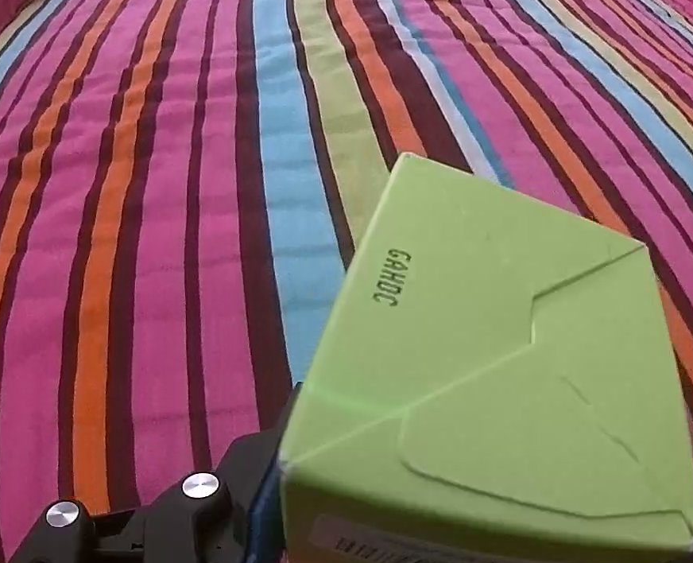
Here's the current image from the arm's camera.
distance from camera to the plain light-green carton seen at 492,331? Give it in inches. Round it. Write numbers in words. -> Two inches.
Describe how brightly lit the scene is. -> The scene is well lit, with the colours showing clearly.
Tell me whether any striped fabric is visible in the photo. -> Yes, a brightly striped fabric fills the background.
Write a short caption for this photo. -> A green box is held by a black gripper above a colourful striped cloth.
